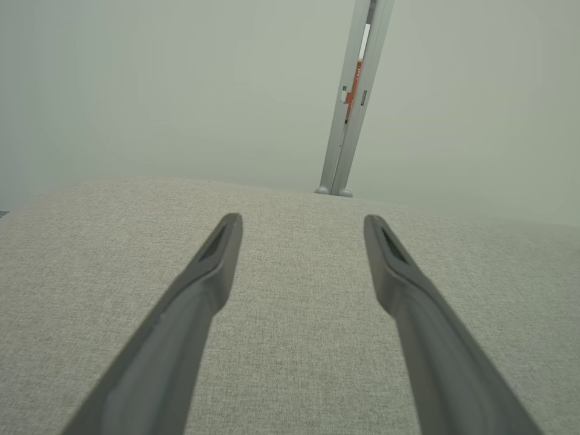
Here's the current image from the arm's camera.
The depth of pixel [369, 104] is 70.3 centimetres.
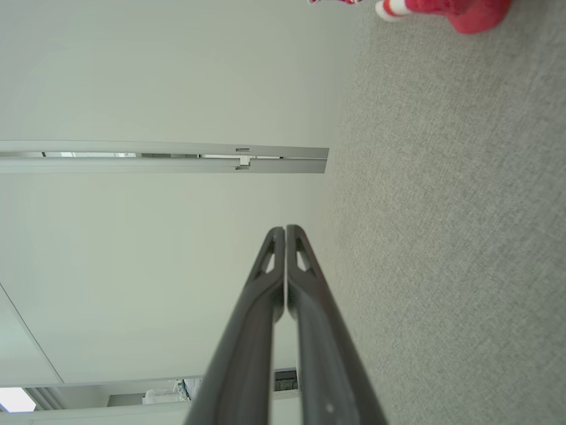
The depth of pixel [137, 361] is 101.7 centimetres.
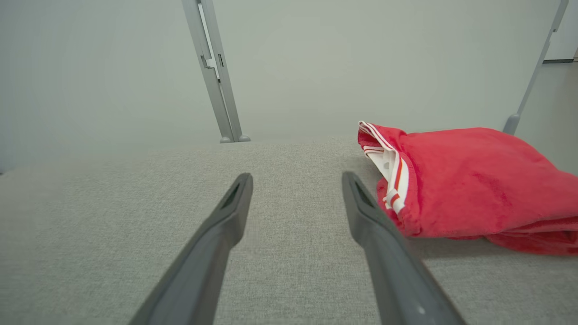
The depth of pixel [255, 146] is 42.1 centimetres.
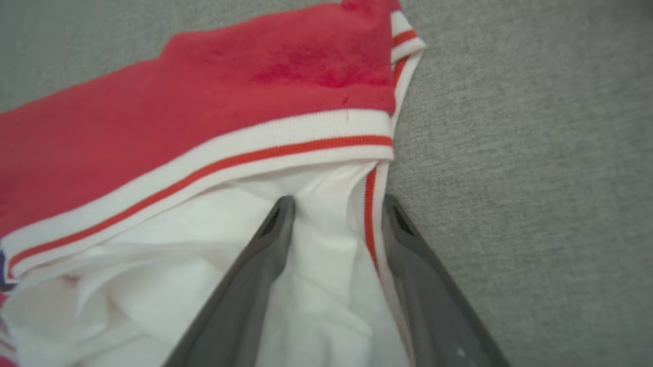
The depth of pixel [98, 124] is 11.8 centimetres.
